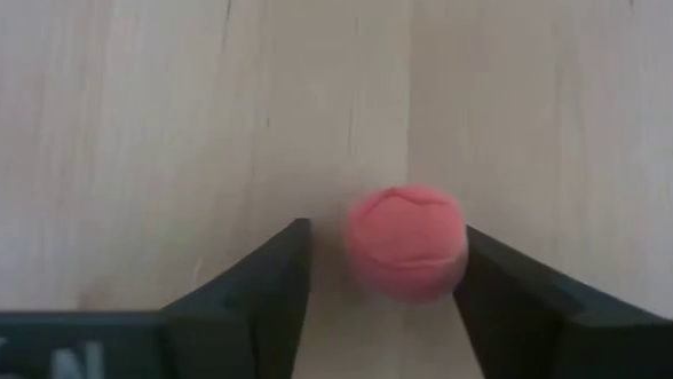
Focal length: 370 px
the spot at <147, 203> depth value: 0.110 metres
the round pink-red berry at <405, 243> ↔ the spot at <607, 102> distance: 0.090 metres
distance from camera to the spot at <394, 132>: 0.114 metres
direct distance the spot at <444, 249>–the spot at <147, 203>: 0.084 metres
